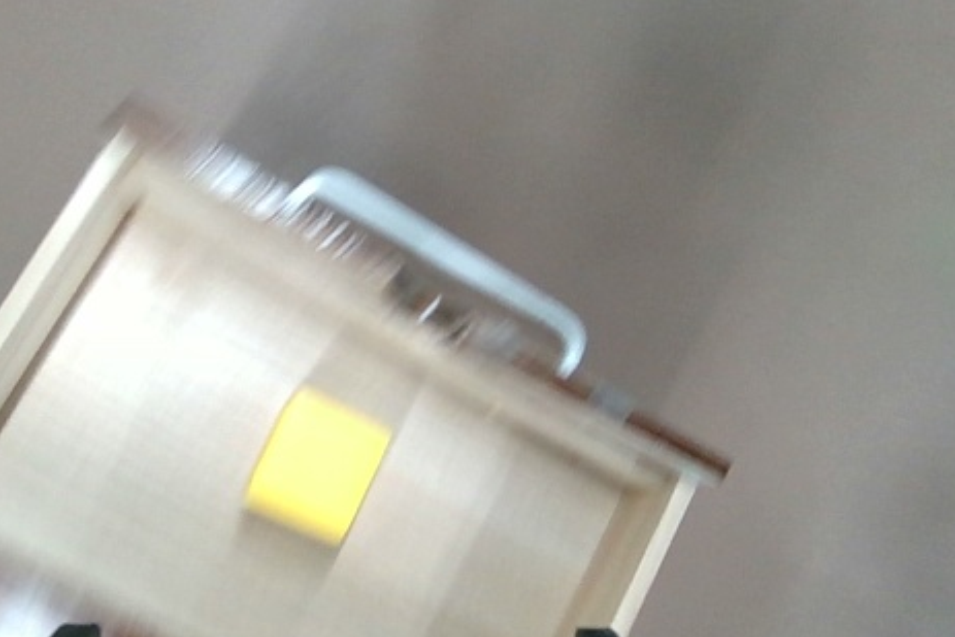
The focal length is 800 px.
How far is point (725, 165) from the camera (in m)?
0.570
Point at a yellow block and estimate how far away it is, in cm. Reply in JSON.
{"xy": [314, 471], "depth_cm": 36.5}
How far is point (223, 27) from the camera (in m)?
0.523
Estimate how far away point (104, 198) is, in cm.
36.4
